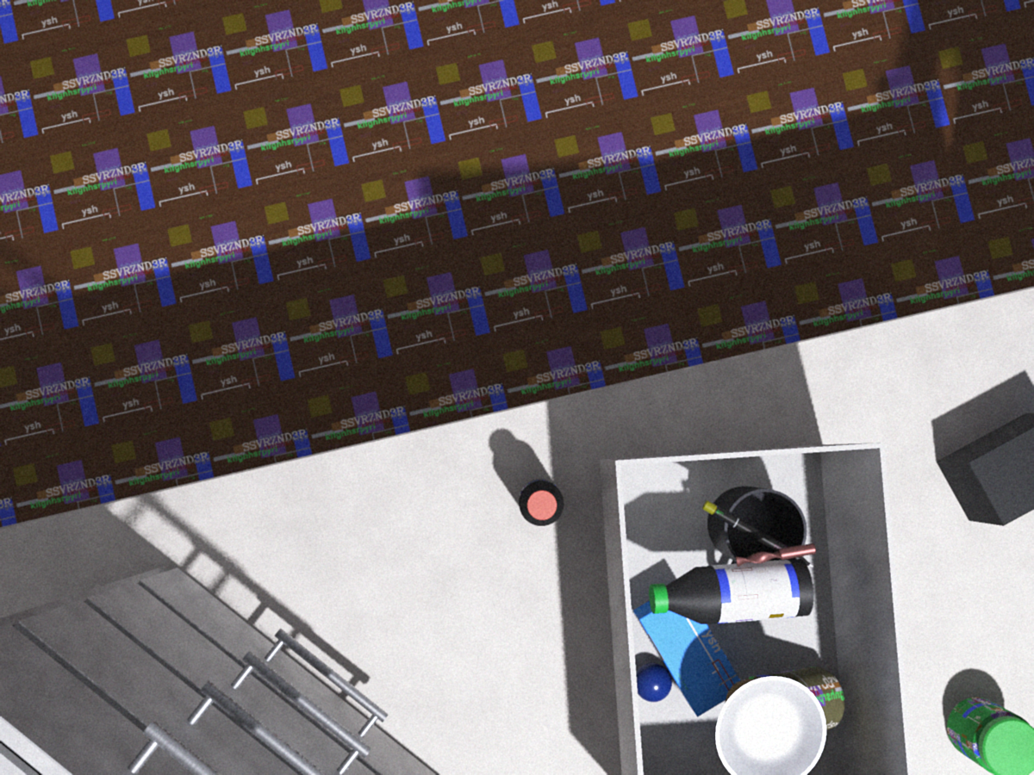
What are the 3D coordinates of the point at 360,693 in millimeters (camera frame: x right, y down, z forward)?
(-168, 330, 1210)

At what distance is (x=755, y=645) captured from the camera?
1.29 m

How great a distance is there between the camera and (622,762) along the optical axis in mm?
1257

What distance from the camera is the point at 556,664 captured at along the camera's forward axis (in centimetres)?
128.8

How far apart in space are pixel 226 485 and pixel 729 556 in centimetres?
57.9

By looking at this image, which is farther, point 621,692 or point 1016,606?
point 1016,606

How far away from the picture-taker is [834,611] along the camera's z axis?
1.28 metres

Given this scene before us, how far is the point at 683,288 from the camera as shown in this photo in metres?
2.04

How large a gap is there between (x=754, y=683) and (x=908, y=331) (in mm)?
465

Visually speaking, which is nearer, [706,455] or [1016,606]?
[706,455]

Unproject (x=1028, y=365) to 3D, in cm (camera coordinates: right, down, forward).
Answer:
(59.5, -2.6, 130.7)

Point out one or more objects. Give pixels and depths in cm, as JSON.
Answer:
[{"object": "bottle", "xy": [738, 592], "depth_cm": 111.9}, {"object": "jar", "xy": [992, 737], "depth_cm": 118.4}]

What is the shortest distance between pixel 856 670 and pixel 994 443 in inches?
11.47

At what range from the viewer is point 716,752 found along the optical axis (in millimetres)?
1279

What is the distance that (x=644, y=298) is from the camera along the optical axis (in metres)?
2.04

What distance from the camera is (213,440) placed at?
2022 millimetres

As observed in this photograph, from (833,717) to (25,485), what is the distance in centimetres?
147.8

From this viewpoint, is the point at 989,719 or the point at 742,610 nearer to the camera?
the point at 742,610
